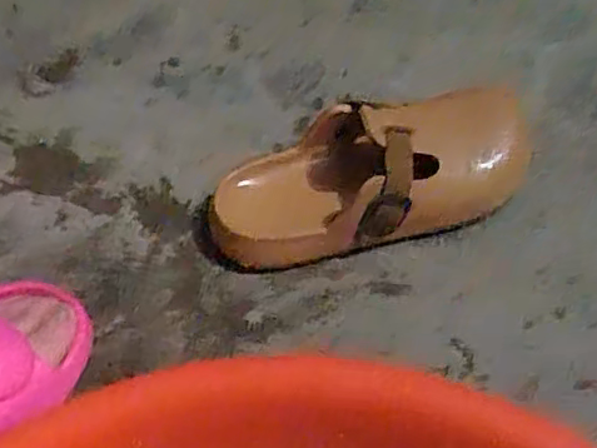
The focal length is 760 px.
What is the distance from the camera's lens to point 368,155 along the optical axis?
1.834 ft

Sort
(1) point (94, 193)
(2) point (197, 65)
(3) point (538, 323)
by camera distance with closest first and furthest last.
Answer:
1. (3) point (538, 323)
2. (1) point (94, 193)
3. (2) point (197, 65)

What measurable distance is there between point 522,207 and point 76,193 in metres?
0.356

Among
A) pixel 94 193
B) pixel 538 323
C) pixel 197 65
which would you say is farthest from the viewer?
pixel 197 65

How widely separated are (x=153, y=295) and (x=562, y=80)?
37.3 centimetres

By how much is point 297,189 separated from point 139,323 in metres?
0.153

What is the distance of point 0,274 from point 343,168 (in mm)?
277

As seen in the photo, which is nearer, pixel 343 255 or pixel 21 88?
pixel 343 255

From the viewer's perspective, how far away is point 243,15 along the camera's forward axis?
677mm

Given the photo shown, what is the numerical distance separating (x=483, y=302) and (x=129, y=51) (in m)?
0.396

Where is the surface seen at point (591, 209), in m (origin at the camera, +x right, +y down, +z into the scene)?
(0.223, -0.011, 0.581)

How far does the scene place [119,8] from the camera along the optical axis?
2.319 feet

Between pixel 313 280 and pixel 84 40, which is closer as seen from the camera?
pixel 313 280

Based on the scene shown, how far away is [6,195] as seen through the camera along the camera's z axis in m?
0.631

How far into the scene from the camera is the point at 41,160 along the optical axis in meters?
0.654

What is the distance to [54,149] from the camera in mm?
666

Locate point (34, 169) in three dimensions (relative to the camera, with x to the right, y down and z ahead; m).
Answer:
(-0.223, -0.046, 0.648)

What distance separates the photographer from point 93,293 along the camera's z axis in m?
0.574

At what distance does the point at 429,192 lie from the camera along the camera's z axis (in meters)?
0.553

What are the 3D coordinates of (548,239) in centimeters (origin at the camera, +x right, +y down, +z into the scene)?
(18.6, 1.2, 56.7)

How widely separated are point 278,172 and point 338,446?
24.7cm

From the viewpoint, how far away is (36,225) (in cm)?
60.9

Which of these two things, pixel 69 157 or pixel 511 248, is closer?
pixel 511 248
